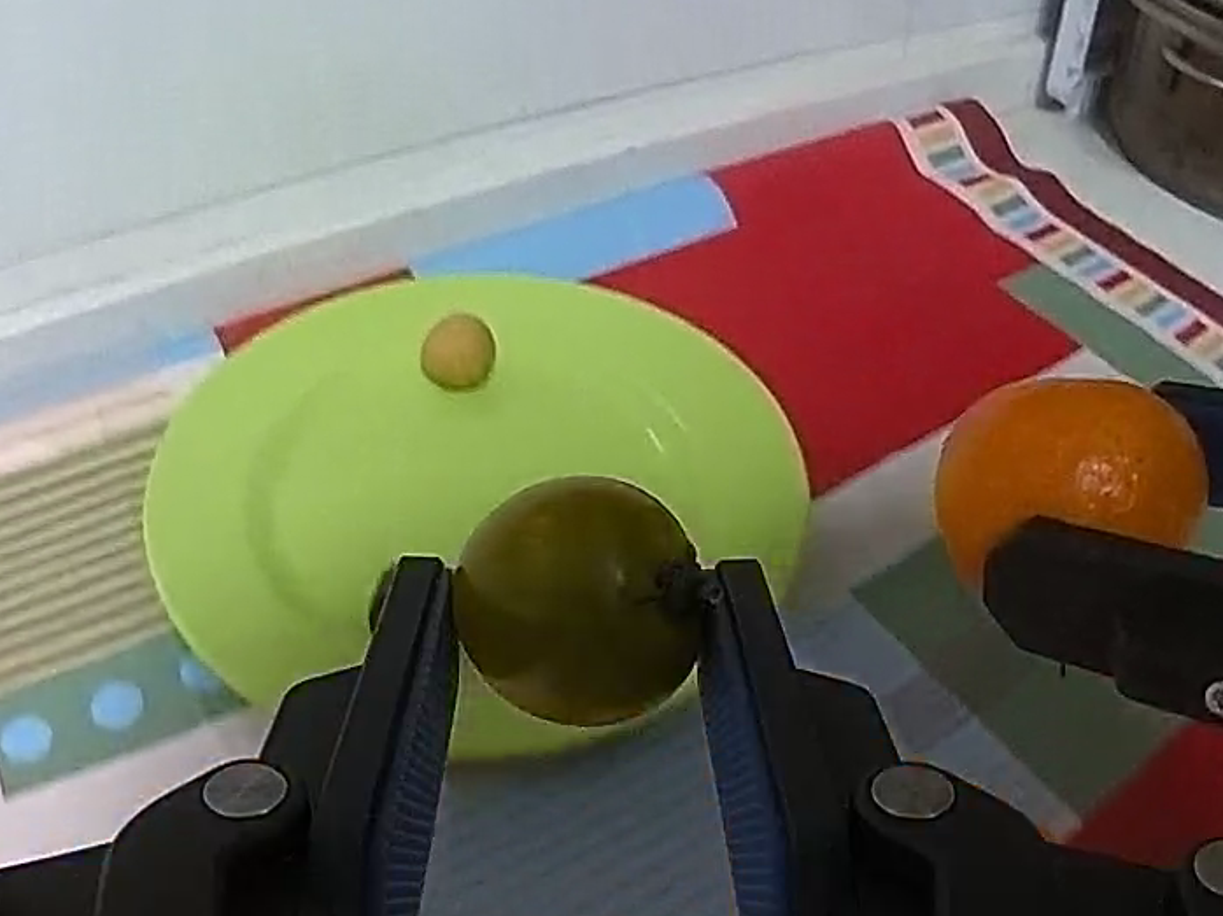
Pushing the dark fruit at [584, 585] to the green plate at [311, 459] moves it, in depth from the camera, farther
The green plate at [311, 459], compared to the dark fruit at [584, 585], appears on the left side in the image.
